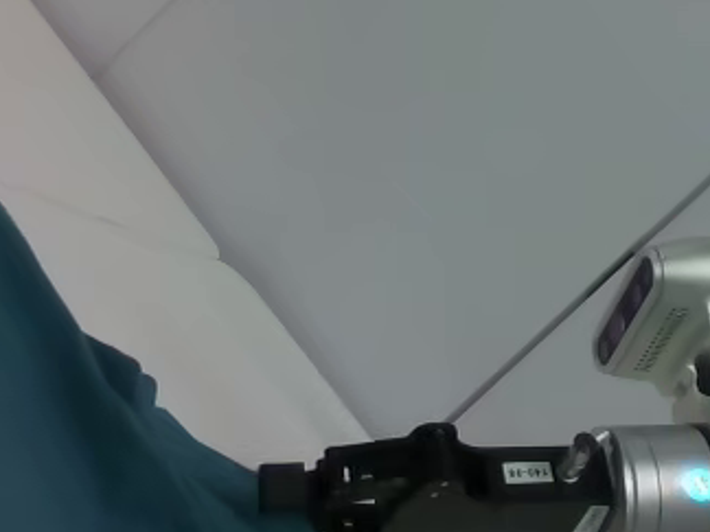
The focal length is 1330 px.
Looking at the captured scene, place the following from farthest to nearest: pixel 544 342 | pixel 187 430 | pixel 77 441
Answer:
1. pixel 544 342
2. pixel 187 430
3. pixel 77 441

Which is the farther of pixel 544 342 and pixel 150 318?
pixel 544 342

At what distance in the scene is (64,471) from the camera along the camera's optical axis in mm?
510

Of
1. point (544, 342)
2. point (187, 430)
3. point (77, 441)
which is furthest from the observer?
point (544, 342)

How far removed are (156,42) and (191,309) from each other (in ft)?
0.953

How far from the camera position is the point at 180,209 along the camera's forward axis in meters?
0.948

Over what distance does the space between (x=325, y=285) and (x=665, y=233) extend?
239mm

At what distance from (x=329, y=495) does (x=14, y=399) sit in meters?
0.150

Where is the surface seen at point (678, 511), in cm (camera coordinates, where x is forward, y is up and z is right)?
(56.4, -10.4, 13.7)

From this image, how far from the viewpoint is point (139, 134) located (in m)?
0.998

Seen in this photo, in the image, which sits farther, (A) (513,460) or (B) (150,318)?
(B) (150,318)

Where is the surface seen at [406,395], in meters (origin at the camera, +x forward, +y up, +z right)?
(0.908, -0.088, 0.035)

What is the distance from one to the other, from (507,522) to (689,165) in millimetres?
351

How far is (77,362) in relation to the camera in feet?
1.885

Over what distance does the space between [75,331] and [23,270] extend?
38 millimetres

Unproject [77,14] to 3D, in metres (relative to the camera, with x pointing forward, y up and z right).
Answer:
(1.028, 0.193, -0.211)

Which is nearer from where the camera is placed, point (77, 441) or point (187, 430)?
point (77, 441)

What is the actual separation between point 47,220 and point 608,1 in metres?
0.401

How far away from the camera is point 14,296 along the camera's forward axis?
0.585 metres

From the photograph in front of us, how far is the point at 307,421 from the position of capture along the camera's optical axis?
0.817 meters

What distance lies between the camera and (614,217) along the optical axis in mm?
866

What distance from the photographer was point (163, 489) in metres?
0.533

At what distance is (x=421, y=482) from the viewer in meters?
0.579
